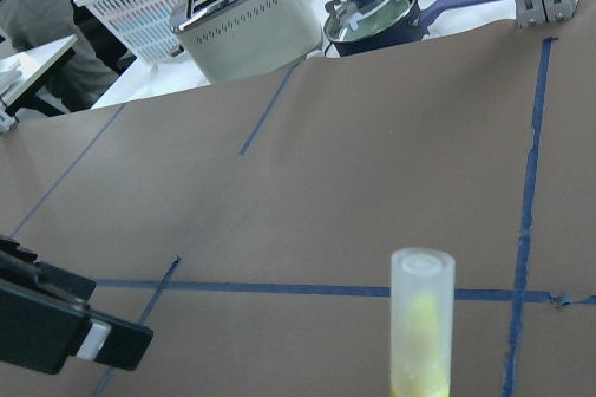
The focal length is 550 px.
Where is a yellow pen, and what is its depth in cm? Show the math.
Position in the image: (423, 274)
Edge pixels: (390, 349), (450, 352)
Size in pixels = sqrt((450 - 390)**2 + (352 - 349)**2) = 60 px
Real size ~ 1.5 cm
Distance from the camera = focal length * real size / size in pixels = 550 * 1.5 / 60 = 13.8 cm
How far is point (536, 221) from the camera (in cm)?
47.0
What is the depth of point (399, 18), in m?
0.865
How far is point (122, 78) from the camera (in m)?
1.424
